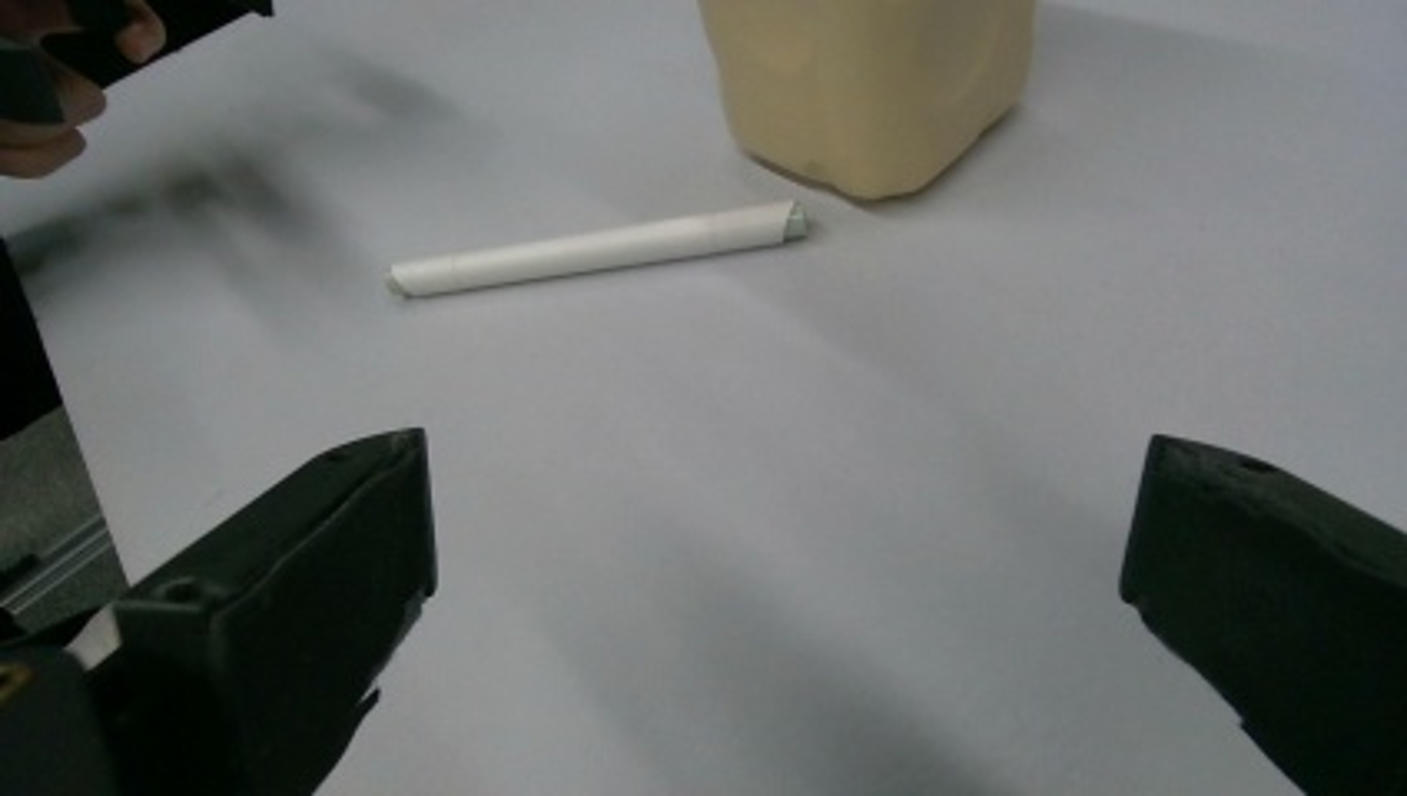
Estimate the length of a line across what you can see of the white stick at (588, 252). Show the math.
True span ≈ 14.5 cm
Edges: (389, 283), (805, 219)
Span in pixels = sqrt((805 - 389)^2 + (283 - 219)^2) = 421 px
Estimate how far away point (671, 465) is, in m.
0.189
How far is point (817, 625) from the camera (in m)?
0.155
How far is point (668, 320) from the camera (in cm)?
22.0
